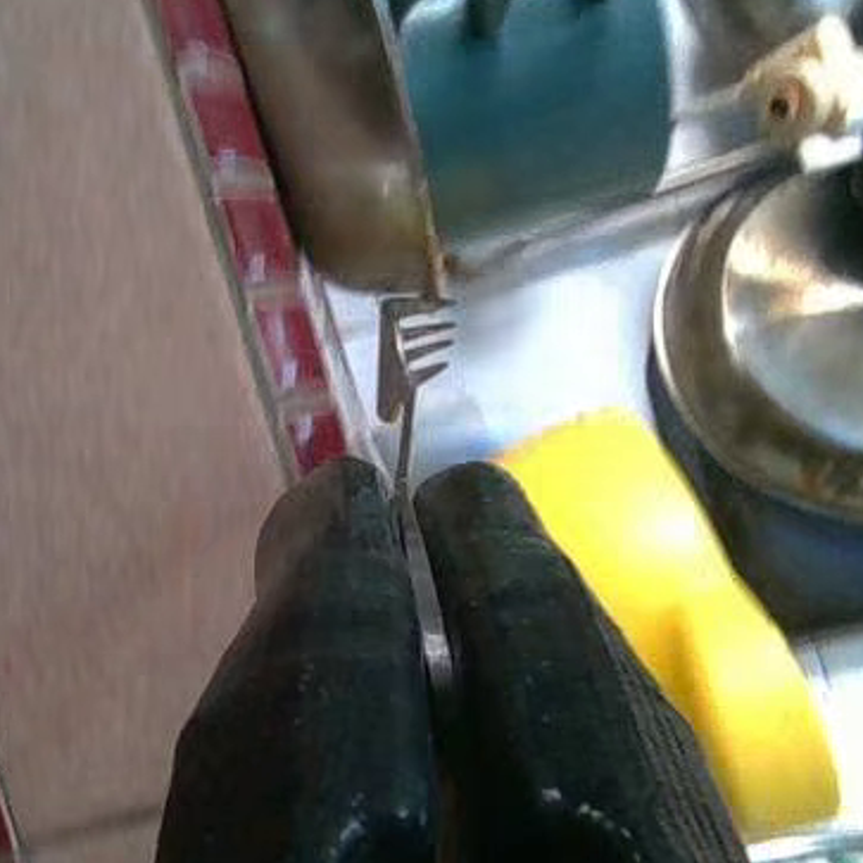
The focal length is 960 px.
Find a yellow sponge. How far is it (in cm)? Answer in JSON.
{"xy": [612, 500], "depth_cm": 22.1}
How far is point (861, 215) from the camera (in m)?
0.636
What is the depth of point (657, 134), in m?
0.248
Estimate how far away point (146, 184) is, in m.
0.163
